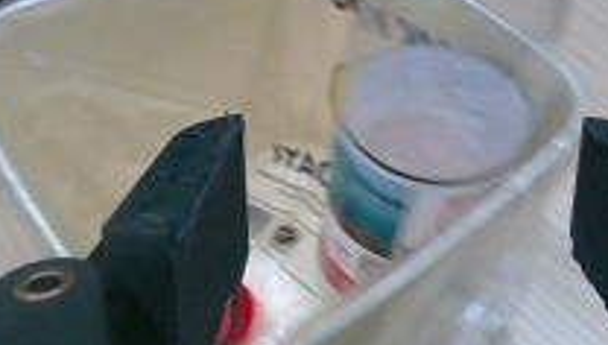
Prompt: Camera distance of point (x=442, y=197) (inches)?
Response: 7.6

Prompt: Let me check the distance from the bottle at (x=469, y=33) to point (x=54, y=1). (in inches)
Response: 5.8

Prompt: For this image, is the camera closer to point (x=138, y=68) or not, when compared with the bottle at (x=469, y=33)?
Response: No

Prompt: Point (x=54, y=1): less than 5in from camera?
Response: No

